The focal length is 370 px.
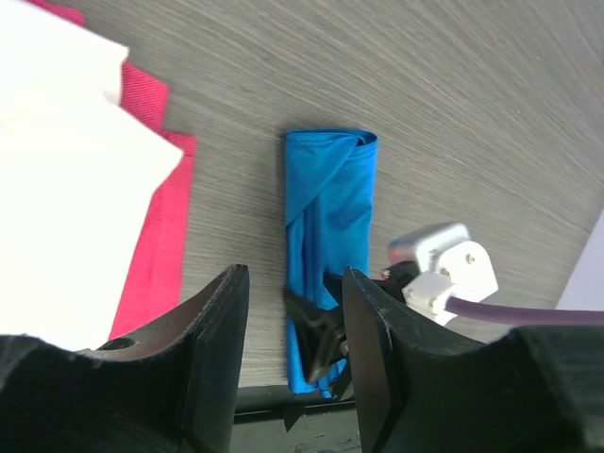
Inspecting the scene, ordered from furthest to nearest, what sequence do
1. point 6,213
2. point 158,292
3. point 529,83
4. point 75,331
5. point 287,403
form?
point 529,83, point 287,403, point 158,292, point 75,331, point 6,213

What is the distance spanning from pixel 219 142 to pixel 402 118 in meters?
0.183

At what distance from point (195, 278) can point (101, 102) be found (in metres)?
0.147

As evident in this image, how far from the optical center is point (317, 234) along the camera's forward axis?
32.3 centimetres

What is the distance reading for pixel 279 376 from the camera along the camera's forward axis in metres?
0.370

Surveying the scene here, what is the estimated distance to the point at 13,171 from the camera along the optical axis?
16.7 cm

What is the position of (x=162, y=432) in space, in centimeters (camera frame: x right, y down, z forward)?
(-2.4, 3.5, 6.3)

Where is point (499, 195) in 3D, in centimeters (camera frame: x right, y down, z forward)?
(26.1, -4.3, 48.9)

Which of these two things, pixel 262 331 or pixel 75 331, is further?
pixel 262 331

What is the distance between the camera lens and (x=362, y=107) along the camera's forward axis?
12.67 inches

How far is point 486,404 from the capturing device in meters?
0.043

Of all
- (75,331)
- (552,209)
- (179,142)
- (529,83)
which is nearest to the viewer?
(75,331)

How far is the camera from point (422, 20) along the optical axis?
32.8 cm

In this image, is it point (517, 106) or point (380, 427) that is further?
point (517, 106)

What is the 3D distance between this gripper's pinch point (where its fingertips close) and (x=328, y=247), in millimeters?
183

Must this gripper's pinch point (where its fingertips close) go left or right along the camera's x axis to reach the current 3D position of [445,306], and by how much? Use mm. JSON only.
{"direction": "right", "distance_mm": 72}

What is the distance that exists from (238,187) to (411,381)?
9.42 inches

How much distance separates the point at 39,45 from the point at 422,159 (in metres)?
0.328

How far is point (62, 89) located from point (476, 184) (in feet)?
1.408

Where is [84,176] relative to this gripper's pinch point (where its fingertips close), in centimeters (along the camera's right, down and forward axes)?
(-10.6, -4.4, 3.5)

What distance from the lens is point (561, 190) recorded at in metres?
0.583

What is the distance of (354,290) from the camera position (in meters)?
0.117

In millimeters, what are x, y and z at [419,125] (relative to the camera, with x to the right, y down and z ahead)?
(116, -102, 367)

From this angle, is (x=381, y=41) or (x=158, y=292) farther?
(x=381, y=41)

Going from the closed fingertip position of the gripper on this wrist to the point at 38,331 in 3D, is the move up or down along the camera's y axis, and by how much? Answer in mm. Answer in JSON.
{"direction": "down", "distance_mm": 37}

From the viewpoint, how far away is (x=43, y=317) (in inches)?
7.68

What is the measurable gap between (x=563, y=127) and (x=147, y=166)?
0.573m
